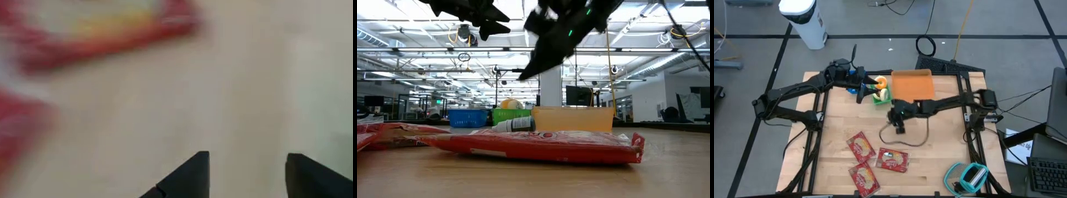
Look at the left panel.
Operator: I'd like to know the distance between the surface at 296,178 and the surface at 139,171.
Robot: 13.7 cm
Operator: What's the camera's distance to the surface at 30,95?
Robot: 23.1 cm
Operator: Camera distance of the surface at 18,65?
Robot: 23.1 cm
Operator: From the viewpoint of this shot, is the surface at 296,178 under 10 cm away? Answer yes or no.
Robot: Yes
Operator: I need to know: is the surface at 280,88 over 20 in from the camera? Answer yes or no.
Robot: No
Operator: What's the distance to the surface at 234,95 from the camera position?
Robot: 23.5 cm
